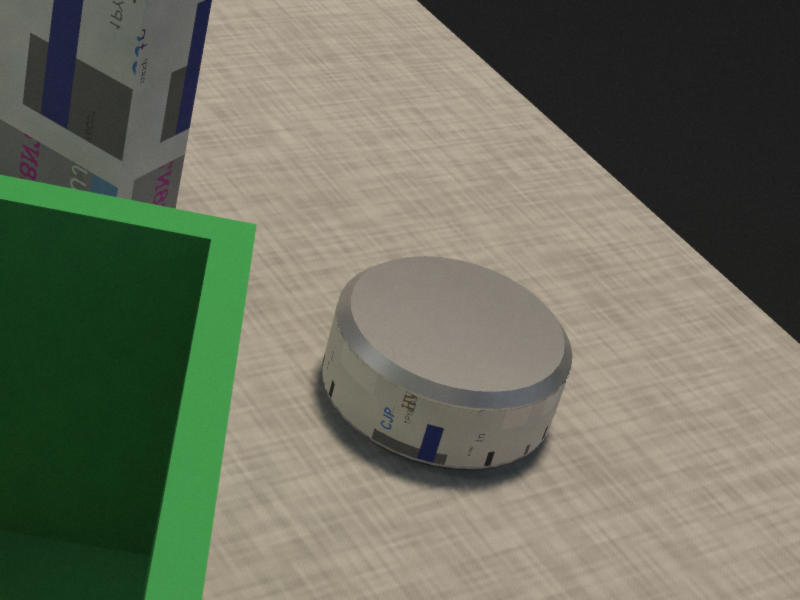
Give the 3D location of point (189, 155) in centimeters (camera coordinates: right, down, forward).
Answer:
(-8.8, -6.0, 69.9)

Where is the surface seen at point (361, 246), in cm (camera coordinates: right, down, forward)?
(-1.5, -2.2, 67.3)

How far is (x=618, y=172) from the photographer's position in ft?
7.467

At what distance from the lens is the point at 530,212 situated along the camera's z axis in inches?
28.51

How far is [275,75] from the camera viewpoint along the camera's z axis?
77.2cm

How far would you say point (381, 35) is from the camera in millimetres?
831

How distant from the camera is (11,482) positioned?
488 millimetres

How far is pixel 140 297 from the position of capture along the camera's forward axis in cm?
44.9

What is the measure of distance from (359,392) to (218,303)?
6.13 inches

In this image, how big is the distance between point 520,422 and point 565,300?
0.120 metres

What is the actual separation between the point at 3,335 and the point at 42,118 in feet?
0.453

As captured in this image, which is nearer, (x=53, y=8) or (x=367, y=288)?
(x=53, y=8)

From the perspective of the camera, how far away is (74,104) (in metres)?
0.563

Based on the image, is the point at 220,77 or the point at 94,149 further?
the point at 220,77

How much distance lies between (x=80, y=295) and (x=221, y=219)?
0.142ft

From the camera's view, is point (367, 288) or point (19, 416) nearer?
point (19, 416)

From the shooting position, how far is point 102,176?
22.41 inches
